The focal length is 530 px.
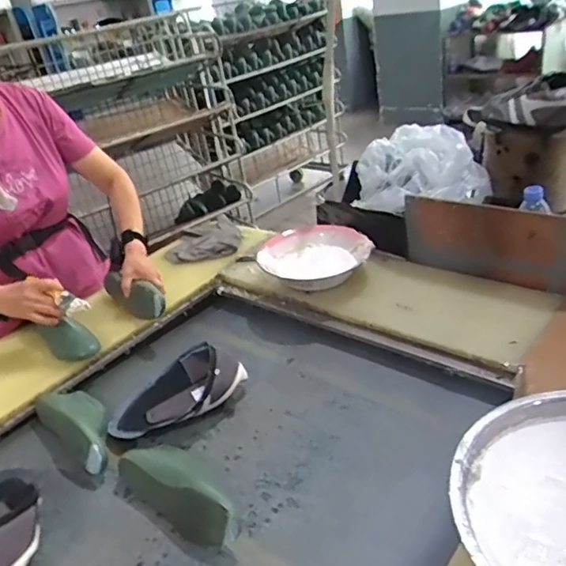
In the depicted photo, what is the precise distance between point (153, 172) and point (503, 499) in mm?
2286

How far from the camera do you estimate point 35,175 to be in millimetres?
1185

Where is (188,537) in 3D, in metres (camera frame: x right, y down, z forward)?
(-0.134, 0.361, 0.749)

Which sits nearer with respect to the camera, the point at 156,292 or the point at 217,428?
the point at 217,428

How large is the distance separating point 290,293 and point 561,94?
0.730m

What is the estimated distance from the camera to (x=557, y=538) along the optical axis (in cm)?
55.0

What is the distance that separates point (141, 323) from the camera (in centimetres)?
119.1

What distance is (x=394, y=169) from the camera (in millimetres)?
1389

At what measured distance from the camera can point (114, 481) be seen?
861 mm

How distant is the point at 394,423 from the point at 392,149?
0.778 m

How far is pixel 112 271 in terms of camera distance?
1.299 m

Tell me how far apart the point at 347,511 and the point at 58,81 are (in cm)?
213.8

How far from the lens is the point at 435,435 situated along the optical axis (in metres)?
0.886

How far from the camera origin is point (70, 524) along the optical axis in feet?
2.621

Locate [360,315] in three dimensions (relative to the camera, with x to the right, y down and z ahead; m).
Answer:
(0.165, 0.070, 1.130)

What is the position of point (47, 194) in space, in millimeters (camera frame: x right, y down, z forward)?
(-535, -200, 1199)

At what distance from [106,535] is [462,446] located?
522 mm

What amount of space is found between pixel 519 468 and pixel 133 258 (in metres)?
0.936

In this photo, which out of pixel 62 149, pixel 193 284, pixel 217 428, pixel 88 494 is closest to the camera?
pixel 88 494

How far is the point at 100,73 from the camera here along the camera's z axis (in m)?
2.329

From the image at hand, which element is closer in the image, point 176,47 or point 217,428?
point 217,428

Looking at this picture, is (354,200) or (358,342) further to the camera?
(354,200)

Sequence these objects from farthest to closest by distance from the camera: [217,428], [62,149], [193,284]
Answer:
[193,284]
[62,149]
[217,428]
